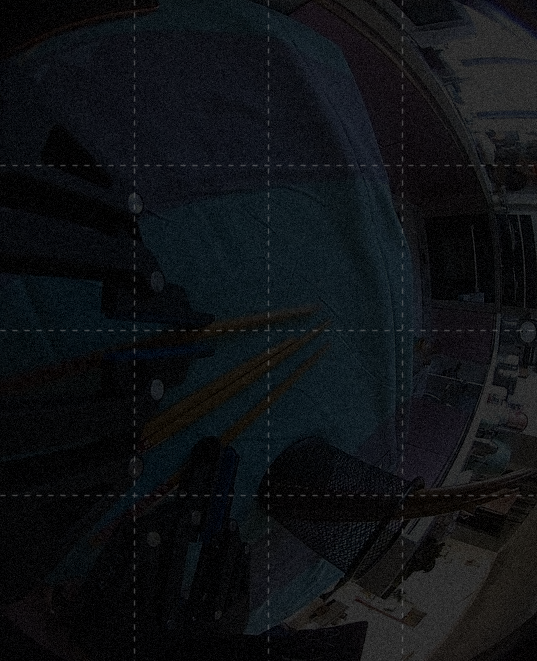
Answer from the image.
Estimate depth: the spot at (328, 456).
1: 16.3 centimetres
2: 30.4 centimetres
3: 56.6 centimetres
1
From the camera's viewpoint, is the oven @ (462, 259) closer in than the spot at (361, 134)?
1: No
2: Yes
1
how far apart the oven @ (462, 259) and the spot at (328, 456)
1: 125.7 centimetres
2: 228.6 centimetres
2
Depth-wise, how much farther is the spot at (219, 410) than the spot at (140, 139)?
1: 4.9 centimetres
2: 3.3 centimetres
1
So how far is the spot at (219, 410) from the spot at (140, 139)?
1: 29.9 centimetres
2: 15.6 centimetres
2
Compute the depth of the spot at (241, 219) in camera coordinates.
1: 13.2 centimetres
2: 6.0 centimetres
1
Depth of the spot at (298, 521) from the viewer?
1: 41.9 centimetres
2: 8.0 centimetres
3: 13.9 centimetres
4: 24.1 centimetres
3
